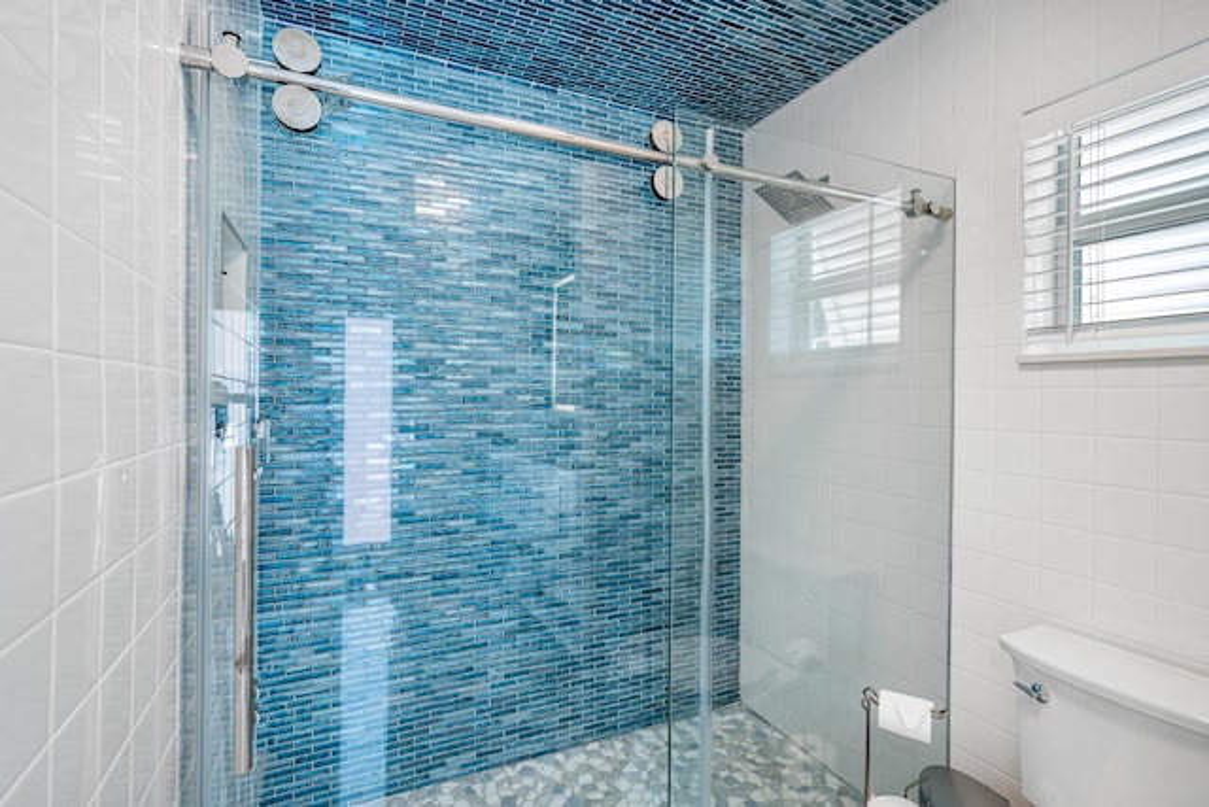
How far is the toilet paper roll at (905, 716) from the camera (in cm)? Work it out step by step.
Edge pixels: (876, 707), (932, 721)
Actual size ≈ 14.1 cm
Size in the image = √((932 - 876)² + (721 - 707)²) = 58 px
Focal length ≈ 590 px
Distance = focal length × actual size / size in the image = 590 × 14.1 / 58 = 143.4 cm
